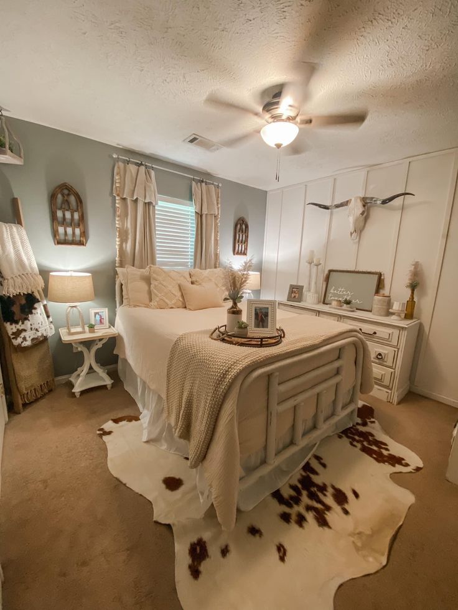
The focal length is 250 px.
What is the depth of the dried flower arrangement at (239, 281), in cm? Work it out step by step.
Endpoints: (247, 258), (234, 309)
True size ≈ 38.1 cm
Apparent size = √((247 - 234)² + (309 - 258)²) = 53 px
Depth = focal length × true size / apparent size = 250 × 38.1 / 53 = 179.7 cm
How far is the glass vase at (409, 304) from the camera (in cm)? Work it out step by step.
Endpoints: (412, 289), (408, 319)
True size ≈ 32.7 cm
Apparent size = √((412 - 408)² + (319 - 289)²) = 30 px
Depth = focal length × true size / apparent size = 250 × 32.7 / 30 = 272.5 cm
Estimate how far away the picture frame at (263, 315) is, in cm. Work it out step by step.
Endpoints: (261, 299), (261, 336)
True size ≈ 25.1 cm
Apparent size = 336 - 299 = 37 px
Depth = focal length × true size / apparent size = 250 × 25.1 / 37 = 169.6 cm
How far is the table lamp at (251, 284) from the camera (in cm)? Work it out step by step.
Endpoints: (255, 271), (250, 297)
True size ≈ 38.3 cm
Apparent size = √((255 - 250)² + (297 - 271)²) = 26 px
Depth = focal length × true size / apparent size = 250 × 38.3 / 26 = 368.3 cm
